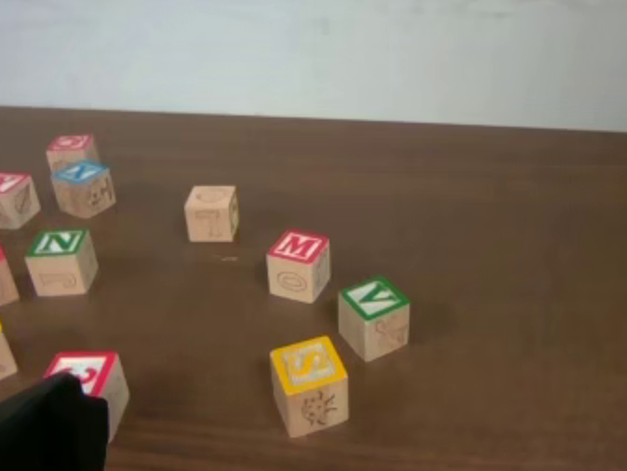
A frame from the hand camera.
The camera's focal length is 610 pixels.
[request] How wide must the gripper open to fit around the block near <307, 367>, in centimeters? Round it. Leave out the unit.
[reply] 3
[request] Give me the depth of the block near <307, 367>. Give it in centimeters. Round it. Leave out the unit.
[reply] 29
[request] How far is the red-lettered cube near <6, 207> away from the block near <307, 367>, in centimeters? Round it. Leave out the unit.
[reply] 28
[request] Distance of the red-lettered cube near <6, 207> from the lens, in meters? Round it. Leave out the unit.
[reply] 0.43
